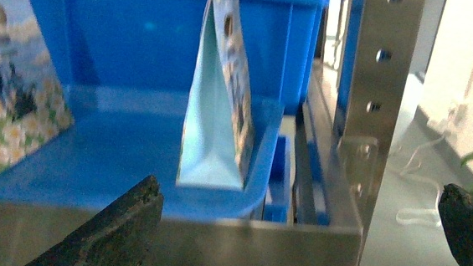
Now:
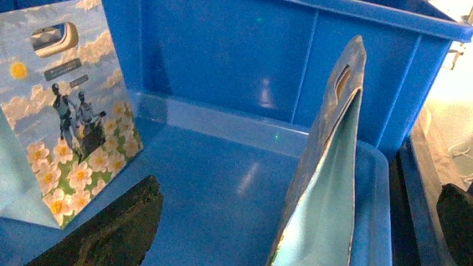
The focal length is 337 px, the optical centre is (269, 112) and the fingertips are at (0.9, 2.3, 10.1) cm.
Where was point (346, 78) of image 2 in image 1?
[229, 24]
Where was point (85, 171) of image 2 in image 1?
[19, 130]
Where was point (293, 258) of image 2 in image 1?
[198, 154]
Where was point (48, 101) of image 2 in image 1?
out of view
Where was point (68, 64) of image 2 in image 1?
out of view
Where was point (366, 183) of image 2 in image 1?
[267, 121]
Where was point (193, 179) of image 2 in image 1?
[121, 139]
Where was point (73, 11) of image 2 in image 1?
out of view
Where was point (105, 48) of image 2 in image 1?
[33, 33]
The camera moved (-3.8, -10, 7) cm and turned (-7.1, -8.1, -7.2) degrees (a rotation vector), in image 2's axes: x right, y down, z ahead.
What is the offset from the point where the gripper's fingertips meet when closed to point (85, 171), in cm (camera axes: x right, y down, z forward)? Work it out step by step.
Same point in image 1: (19, 130)
Lens distortion: small
With the camera's turn undone = (19, 130) rotated by (7.1, 8.1, 7.2) degrees = (87, 62)
Disparity in y = 62 - 171 = -109 px
Pixels from centre = 62 - 112 = -50 px
Depth = (focal length · move down - pixels from centre · move ahead) / disparity = (337 · (-10) - (-50) · 7) / (-109) = (-3370 - (-350)) / (-109) = -3020 / (-109) = 27.7 cm
Right of the camera = (x - centre x) · depth / focal length = (85 - 269) · 27.7 / 337 = -15.1 cm
Down from the camera = (y - centre y) · depth / focal length = (171 - 112) · 27.7 / 337 = 4.8 cm
From the fingertips = (right, down, depth) - fingertips = (-15.1, 4.8, 27.7) - (0.9, 2.3, 10.1) = (-16.0, 2.5, 17.6) cm
Is that point where the fingertips would close? no
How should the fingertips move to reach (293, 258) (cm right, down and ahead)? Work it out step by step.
Same point in image 1: (198, 154)
Lens distortion: small
With the camera's turn undone = (198, 154) rotated by (7.1, 8.1, 7.2) degrees = (245, 106)
Disparity in y = 106 - 258 = -152 px
Pixels from centre = 106 - 112 = -6 px
Depth = (focal length · move down - pixels from centre · move ahead) / disparity = (337 · (-10) - (-6) · 7) / (-152) = (-3370 - (-42)) / (-152) = -3328 / (-152) = 21.9 cm
Right of the camera = (x - centre x) · depth / focal length = (293 - 269) · 21.9 / 337 = 1.6 cm
Down from the camera = (y - centre y) · depth / focal length = (258 - 112) · 21.9 / 337 = 9.5 cm
From the fingertips = (right, down, depth) - fingertips = (1.6, 9.5, 21.9) - (0.9, 2.3, 10.1) = (0.7, 7.2, 11.8) cm
Is that point where the fingertips would close? no
